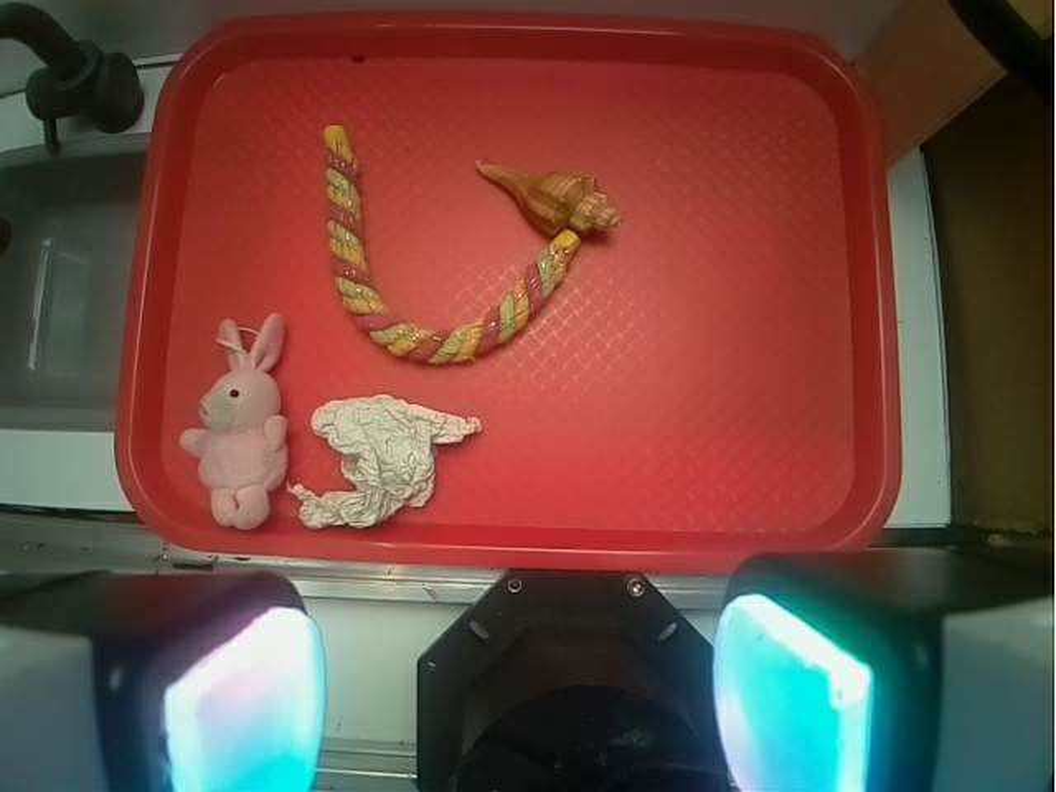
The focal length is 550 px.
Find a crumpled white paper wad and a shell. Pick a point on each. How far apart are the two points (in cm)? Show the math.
Crumpled white paper wad: pixel (381, 457), depth ≈ 25.8 cm
Shell: pixel (553, 197), depth ≈ 27.4 cm
Difference across the image ≈ 15.4 cm
Depth difference = 27.4 - 25.8 = 1.6 cm
Distance = √(difference across the image² + depth difference²) = √(15.4² + 1.6²) = 15.5 cm
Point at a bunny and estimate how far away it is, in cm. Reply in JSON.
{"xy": [241, 426], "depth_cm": 26.2}
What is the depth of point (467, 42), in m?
0.305
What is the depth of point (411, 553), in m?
0.271
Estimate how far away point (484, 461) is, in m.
0.288
